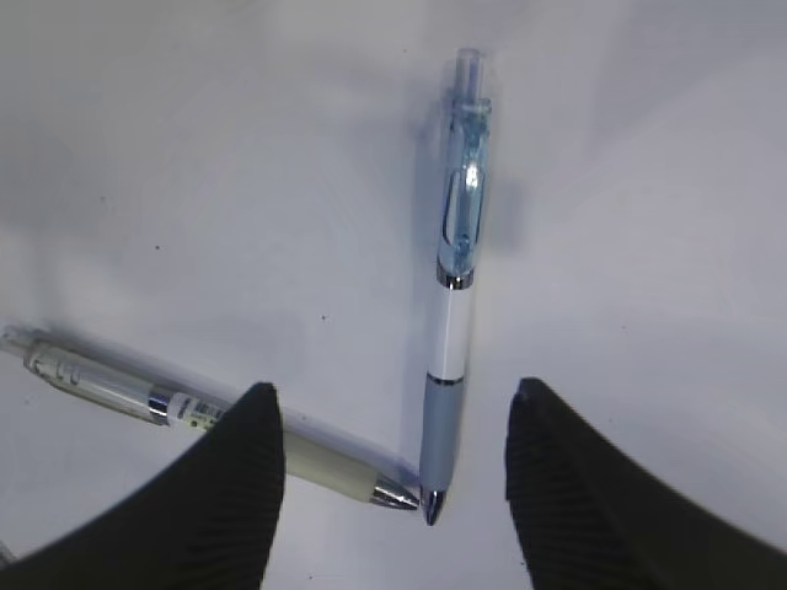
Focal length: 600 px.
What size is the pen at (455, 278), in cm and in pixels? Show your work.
Actual size ≈ 15.2 cm
Edges: (433, 524), (477, 50)
Size in the image = √((477 - 433)² + (524 - 50)²) = 476 px
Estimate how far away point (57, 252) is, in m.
0.199
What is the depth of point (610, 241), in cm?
17.9
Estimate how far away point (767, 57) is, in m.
0.160
